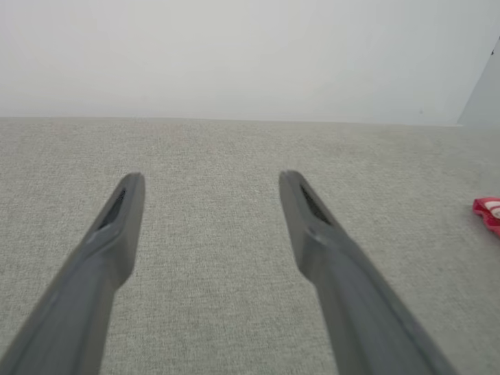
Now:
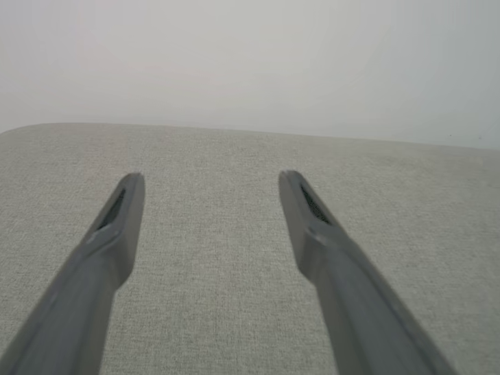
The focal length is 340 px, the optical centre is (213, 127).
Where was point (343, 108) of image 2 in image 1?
[286, 86]
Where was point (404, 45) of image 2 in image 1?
[348, 17]
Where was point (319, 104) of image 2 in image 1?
[260, 83]
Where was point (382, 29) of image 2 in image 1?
out of view
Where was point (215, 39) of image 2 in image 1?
[137, 9]
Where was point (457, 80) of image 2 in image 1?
[400, 54]
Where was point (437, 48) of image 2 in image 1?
[382, 20]
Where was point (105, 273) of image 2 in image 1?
on the gripper
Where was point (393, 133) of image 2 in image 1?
[337, 111]
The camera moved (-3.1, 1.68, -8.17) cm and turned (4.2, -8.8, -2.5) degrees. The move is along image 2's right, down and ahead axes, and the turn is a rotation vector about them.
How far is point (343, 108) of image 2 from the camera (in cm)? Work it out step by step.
Same point in image 1: (286, 86)
Lens distortion: small
With the camera's turn undone = (286, 86) rotated by (-4.2, 8.8, 2.5) degrees = (344, 114)
Disparity in y = 114 - 108 = 6 px, too small to triangulate
Depth ≈ 70.4 cm
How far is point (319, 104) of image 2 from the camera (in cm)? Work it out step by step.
Same point in image 1: (260, 83)
Lens distortion: small
With the camera's turn undone = (260, 83) rotated by (-4.2, 8.8, 2.5) degrees = (316, 110)
Disparity in y = 110 - 104 = 6 px, too small to triangulate
Depth ≈ 69.9 cm
